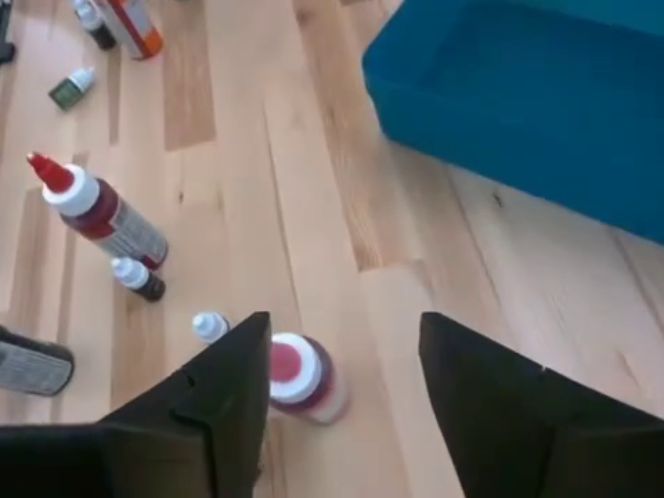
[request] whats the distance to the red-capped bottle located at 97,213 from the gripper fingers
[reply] 20.7 centimetres away.
